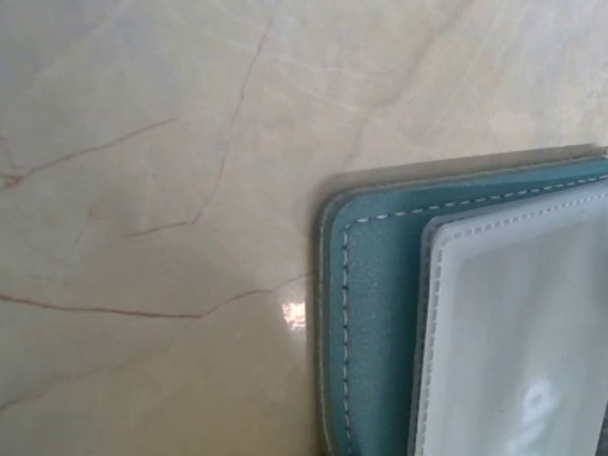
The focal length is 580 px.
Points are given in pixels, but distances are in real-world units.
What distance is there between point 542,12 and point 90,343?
0.078m

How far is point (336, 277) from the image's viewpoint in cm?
7.8

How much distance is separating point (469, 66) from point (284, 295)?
0.042 meters

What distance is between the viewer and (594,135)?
0.329ft

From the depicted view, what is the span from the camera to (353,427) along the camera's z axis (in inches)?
3.34

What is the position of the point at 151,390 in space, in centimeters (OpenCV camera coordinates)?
(-1.9, 2.0, 7.2)

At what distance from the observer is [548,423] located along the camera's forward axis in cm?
10.3

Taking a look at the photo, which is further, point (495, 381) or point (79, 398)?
point (495, 381)

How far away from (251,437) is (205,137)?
43 mm

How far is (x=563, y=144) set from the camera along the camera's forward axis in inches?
3.81

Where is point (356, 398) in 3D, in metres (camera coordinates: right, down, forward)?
(0.008, 0.025, 0.084)

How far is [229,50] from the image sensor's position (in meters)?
0.066

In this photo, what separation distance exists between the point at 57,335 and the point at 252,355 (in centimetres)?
2.5

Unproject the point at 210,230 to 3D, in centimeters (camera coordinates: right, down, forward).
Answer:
(-1.1, 0.0, 7.0)

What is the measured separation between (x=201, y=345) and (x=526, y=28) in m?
0.065

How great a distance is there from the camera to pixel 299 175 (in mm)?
74

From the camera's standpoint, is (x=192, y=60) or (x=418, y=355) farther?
(x=418, y=355)

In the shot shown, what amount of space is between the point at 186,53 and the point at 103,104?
1.0cm

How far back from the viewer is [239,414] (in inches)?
3.11

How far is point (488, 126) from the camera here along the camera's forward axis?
0.287ft

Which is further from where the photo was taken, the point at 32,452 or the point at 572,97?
the point at 572,97
